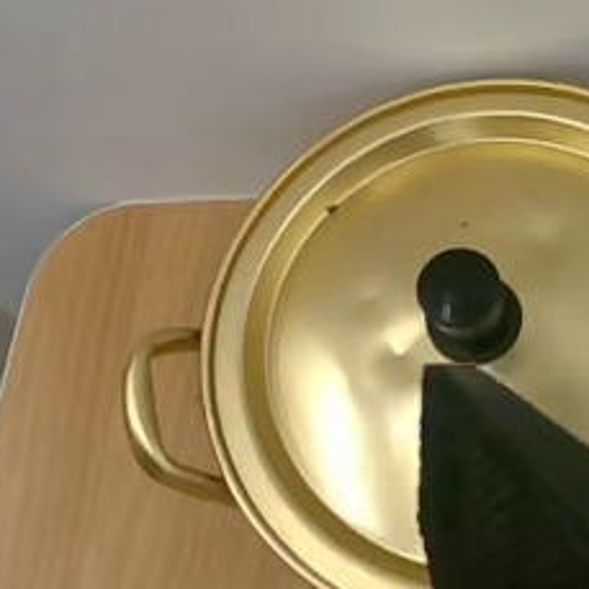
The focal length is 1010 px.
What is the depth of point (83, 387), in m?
0.42
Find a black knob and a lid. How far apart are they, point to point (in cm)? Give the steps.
Black knob: at (471, 309), depth ≈ 27.1 cm
Lid: at (541, 235), depth ≈ 30.3 cm
Offset in the image plane ≈ 3.3 cm
Depth offset = 30.3 - 27.1 = 3.2 cm
Straight-line distance = √(offset in the image plane² + depth offset²) = √(3.3² + 3.2²) = 4.6 cm
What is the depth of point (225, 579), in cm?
35.8
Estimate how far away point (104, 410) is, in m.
0.41
